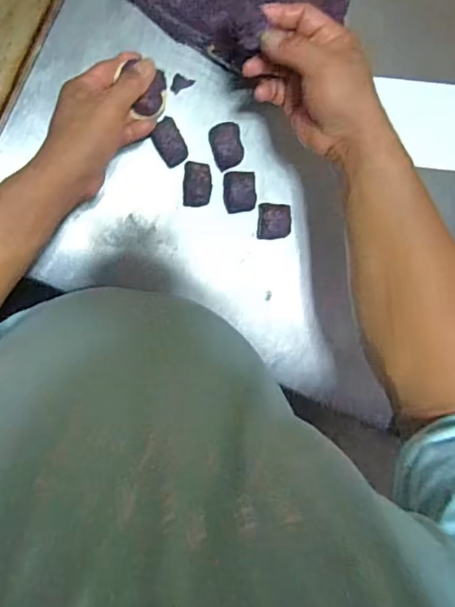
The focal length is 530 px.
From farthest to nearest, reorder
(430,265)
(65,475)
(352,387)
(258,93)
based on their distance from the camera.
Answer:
1. (352,387)
2. (258,93)
3. (430,265)
4. (65,475)

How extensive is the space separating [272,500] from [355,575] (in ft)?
0.146

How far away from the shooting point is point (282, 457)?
0.295 meters

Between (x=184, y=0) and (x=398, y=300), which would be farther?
(x=184, y=0)

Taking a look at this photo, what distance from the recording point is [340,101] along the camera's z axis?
0.410 metres

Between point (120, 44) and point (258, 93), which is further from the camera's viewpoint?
point (120, 44)

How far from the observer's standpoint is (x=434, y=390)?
0.429 metres

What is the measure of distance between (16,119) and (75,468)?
45.3cm

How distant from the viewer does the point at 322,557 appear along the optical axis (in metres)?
0.236

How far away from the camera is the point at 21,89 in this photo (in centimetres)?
54.5

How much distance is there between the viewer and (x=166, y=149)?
58.3cm

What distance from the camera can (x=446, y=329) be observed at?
0.418 meters

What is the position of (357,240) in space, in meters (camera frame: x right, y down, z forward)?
(0.102, -0.055, 0.447)

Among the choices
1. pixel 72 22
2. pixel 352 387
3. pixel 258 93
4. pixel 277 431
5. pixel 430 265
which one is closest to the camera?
pixel 277 431

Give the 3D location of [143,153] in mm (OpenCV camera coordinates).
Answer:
(-99, -177, 588)

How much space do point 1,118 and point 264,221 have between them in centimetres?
32.7

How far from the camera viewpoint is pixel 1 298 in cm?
38.7

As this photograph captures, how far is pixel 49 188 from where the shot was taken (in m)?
0.381

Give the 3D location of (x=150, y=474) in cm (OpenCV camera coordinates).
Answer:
(-3.7, 7.6, 25.7)

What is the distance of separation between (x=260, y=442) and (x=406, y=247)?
20.5cm

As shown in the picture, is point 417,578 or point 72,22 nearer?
point 417,578

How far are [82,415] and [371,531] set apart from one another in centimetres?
14.3

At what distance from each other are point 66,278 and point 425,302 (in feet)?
1.198
